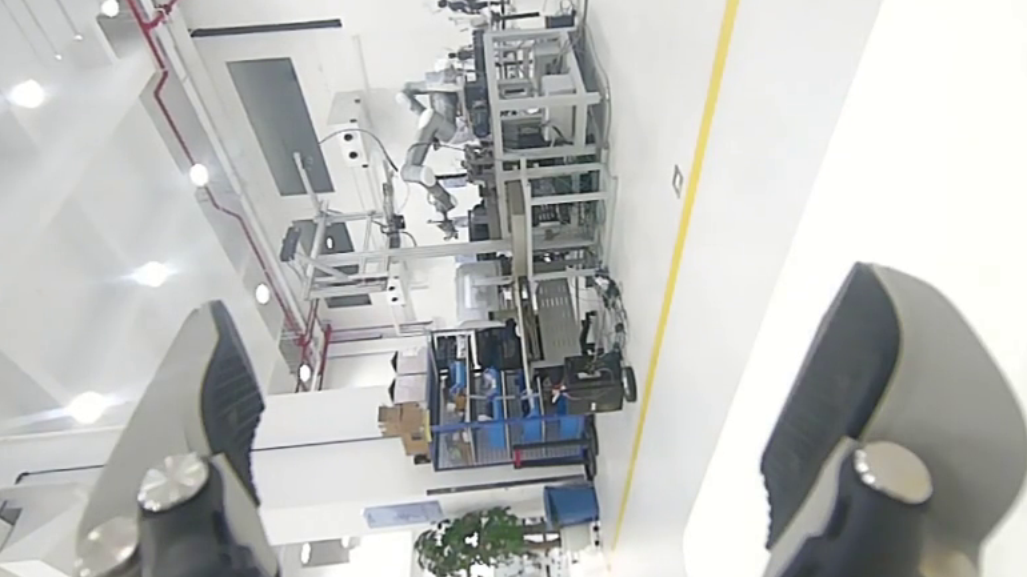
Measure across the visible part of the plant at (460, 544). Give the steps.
Real size ≈ 116.3 cm
Opposite edges: (416, 559), (521, 524)
Size in the image = √((521 - 416)² + (559 - 524)²) = 111 px
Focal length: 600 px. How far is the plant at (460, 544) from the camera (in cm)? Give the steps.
Depth = focal length · real size / size in the image = 600 · 116.3 / 111 = 628.6 cm
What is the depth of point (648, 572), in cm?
403.8
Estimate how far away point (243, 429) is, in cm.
10.4
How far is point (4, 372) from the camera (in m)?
4.250
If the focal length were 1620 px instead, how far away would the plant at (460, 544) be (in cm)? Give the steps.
Depth = focal length · real size / size in the image = 1620 · 116.3 / 111 = 1697.4 cm
